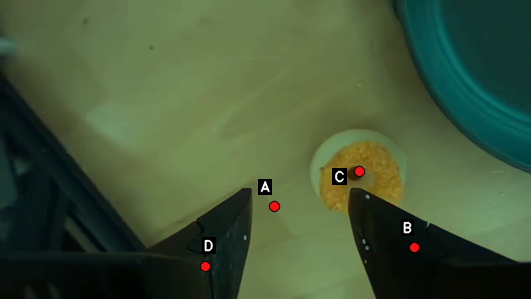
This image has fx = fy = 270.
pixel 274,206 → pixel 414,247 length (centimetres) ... 12.0
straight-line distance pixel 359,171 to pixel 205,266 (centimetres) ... 10.5
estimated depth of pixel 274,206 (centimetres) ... 17.7
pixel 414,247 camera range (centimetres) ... 6.1
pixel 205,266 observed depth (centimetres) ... 5.7
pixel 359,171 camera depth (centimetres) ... 14.1
